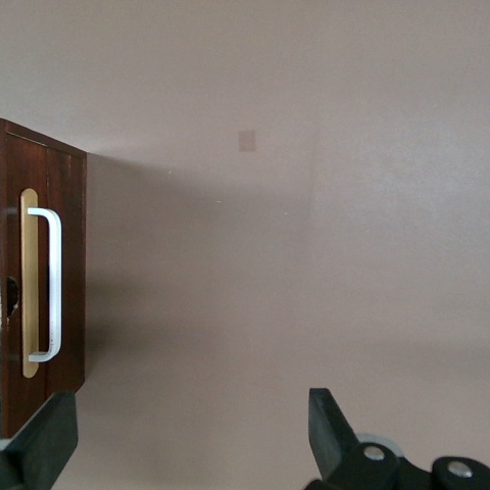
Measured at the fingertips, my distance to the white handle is 13 in.
